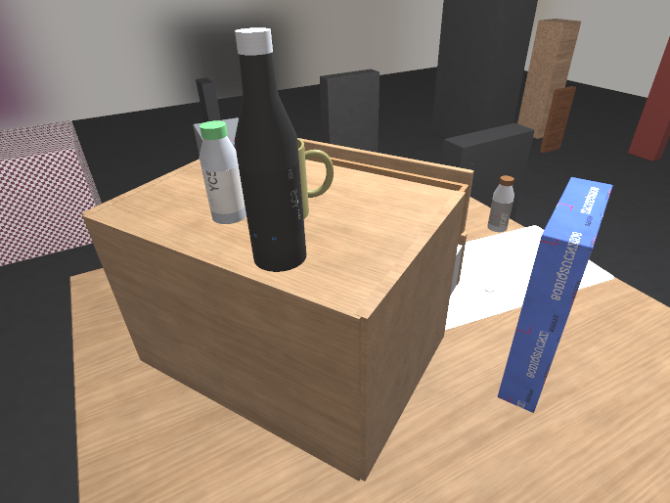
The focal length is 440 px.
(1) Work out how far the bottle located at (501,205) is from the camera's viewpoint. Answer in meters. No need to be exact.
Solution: The camera is 1.03 m from the bottle located at (501,205).
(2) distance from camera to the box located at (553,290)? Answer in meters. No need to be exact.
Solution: Looks like 0.53 m.
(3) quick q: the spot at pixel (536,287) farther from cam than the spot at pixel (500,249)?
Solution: no
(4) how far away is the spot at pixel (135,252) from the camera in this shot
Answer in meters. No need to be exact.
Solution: Its depth is about 0.57 m.
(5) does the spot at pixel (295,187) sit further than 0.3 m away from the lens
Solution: yes
